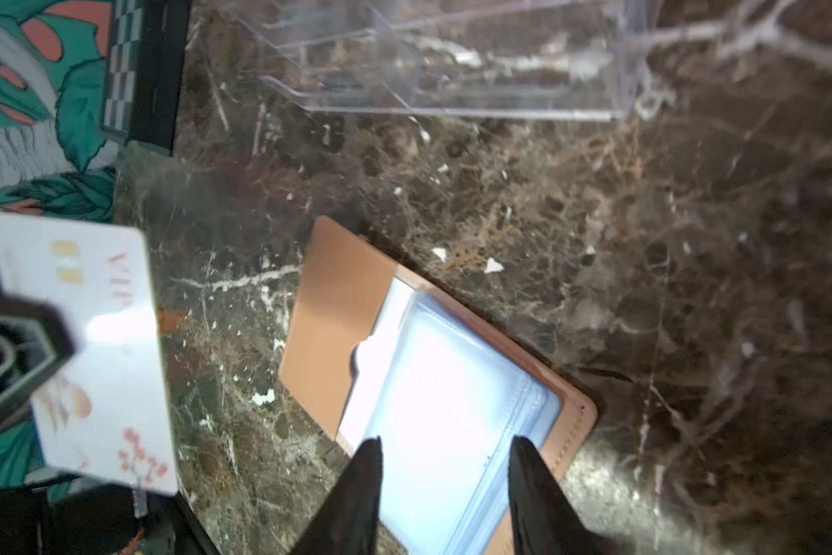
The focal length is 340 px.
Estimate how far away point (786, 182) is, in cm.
9.3
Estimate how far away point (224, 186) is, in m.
0.299
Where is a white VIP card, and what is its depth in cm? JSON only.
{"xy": [75, 265], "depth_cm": 10.3}
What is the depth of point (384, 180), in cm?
18.4
